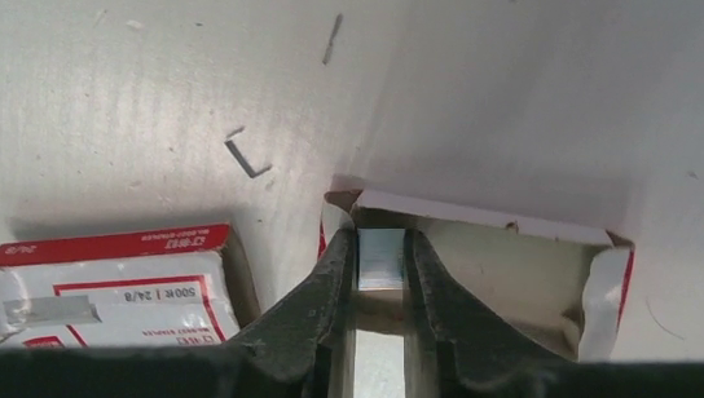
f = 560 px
> What is the depth value of the spot at pixel (434, 304) in m?
0.093
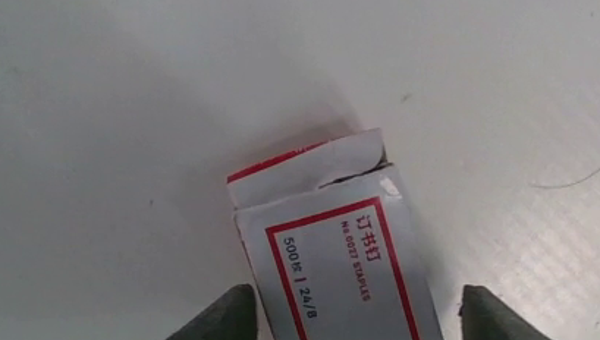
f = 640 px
> What is the depth value of the spot at pixel (478, 122) in m?
0.152
